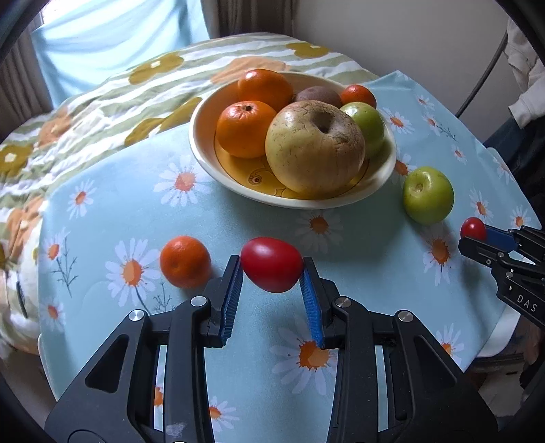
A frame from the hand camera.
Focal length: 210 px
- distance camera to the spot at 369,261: 16 cm
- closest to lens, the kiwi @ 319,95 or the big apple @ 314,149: the big apple
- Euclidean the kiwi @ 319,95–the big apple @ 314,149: 11 cm
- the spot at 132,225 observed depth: 16 cm
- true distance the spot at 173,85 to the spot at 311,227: 73 cm
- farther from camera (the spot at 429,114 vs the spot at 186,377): the spot at 429,114
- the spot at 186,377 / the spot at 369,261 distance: 15 cm
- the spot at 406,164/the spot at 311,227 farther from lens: the spot at 406,164
